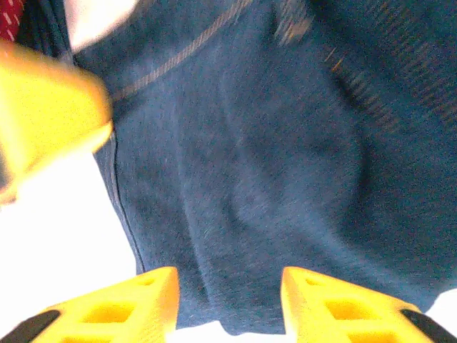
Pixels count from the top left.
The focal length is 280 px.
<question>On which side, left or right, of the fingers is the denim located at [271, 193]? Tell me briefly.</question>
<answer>right</answer>
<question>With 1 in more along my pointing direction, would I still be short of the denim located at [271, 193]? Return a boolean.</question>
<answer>True</answer>
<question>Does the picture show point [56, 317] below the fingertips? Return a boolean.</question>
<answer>True</answer>
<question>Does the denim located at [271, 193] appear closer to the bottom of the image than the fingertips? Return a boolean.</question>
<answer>False</answer>
